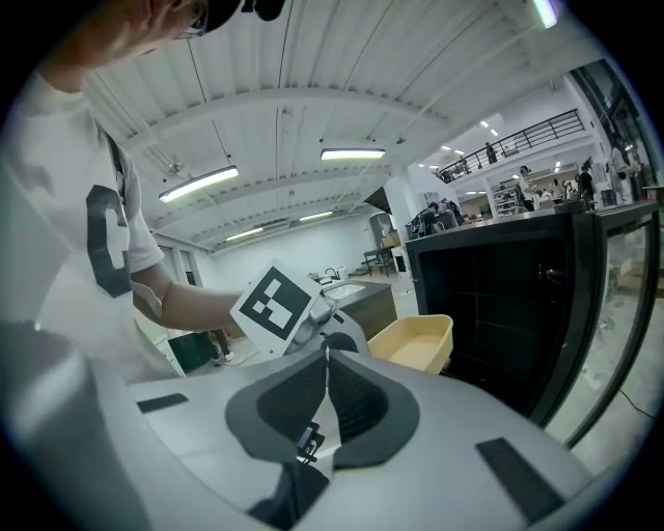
Q: is pixel 364,236 more distant from the lens than pixel 413,169
A: yep
Q: Pick the farther one: pixel 324,150 or pixel 238,144. Reply in plain English.
A: Between pixel 324,150 and pixel 238,144, the more distant from the lens is pixel 324,150.
Q: How far from the camera would you say pixel 298,262 is (m)? Reply in plain English.
A: In camera coordinates, pixel 298,262 has a depth of 4.83 meters.
Q: Depth estimate for pixel 404,163, please. (in m) Reply in plain English.
A: Pixel 404,163 lies at roughly 3.42 meters from the camera.
Q: Tell me the distance from the camera to pixel 333,254. (in m) Reply in plain English.
A: The distance from the camera to pixel 333,254 comes out to 5.00 meters.
Q: Next, the distance between pixel 364,236 and pixel 333,254. (in m) Reply in plain English.
A: distance from pixel 364,236 to pixel 333,254 is roughly 1.24 meters
Q: how far pixel 324,150 from pixel 413,169
(in m) Reply in plain English.
A: The segment joining pixel 324,150 and pixel 413,169 has a length of 2.87 meters.
